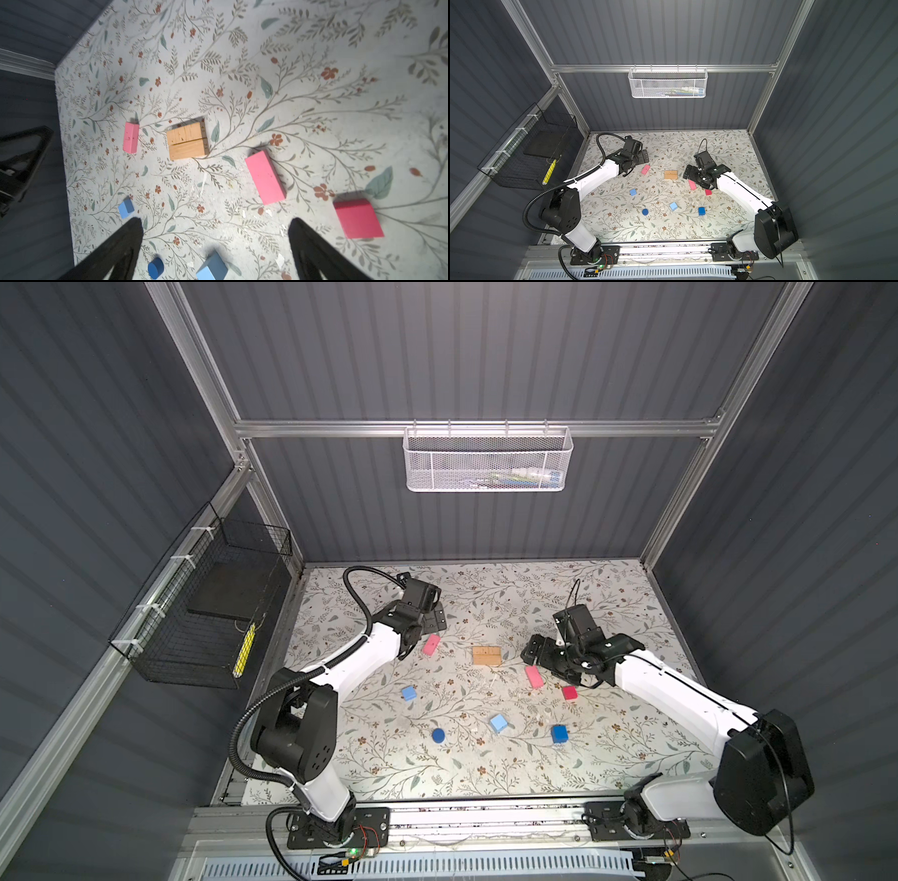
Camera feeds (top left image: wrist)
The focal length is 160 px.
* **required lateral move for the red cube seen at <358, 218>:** right
